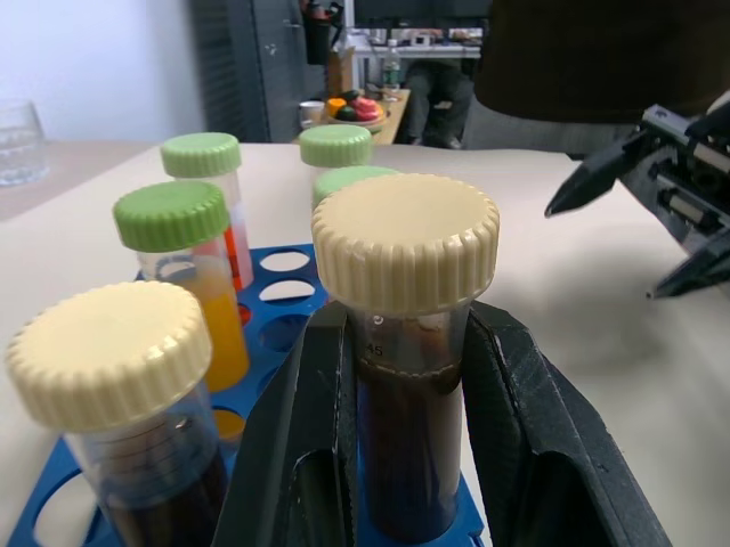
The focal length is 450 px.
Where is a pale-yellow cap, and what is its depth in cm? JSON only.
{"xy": [406, 242], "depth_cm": 6.8}
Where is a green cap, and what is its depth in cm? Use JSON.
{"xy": [165, 217], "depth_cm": 13.5}
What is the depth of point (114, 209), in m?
0.140
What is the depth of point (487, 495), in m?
0.073
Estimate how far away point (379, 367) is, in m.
0.083
